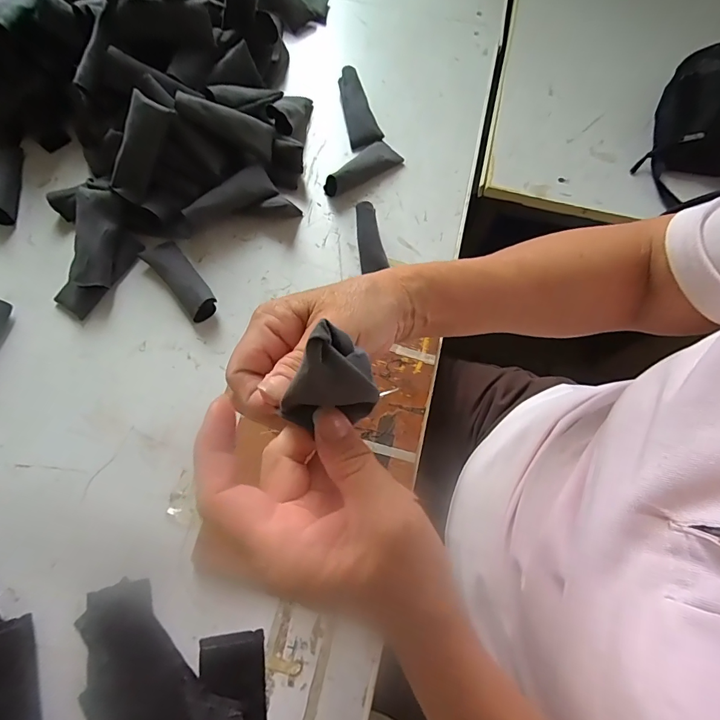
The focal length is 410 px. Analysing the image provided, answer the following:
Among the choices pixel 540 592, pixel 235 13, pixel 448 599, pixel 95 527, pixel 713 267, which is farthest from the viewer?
pixel 235 13

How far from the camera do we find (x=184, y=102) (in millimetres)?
422

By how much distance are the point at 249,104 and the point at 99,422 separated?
39.5 centimetres

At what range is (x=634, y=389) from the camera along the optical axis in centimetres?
26.3

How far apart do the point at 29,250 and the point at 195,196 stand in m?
0.207

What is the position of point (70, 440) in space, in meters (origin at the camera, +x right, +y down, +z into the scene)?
(-0.290, 0.080, 0.412)

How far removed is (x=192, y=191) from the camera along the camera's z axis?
1.528 feet

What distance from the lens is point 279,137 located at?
486mm

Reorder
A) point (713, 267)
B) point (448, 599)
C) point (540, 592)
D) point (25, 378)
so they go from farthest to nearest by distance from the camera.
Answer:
point (25, 378) → point (540, 592) → point (713, 267) → point (448, 599)

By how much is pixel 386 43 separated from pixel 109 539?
70.9 centimetres

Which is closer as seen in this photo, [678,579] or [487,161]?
[678,579]

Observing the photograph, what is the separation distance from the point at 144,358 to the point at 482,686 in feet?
1.360

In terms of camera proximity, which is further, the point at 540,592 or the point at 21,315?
the point at 21,315

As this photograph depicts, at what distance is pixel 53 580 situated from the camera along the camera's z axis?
14.62 inches

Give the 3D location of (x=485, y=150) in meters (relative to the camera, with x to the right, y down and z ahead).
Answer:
(0.167, -0.278, 0.546)

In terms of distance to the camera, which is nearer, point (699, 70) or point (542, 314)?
point (542, 314)

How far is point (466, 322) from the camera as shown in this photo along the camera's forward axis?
0.903 ft

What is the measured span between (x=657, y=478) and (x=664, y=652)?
71 millimetres

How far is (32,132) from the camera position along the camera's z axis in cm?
53.3

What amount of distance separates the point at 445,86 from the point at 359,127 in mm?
157

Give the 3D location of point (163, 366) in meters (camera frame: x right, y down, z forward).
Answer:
(-0.210, 0.007, 0.439)

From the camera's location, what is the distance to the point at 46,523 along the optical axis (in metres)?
0.388

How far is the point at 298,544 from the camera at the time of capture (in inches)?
5.93
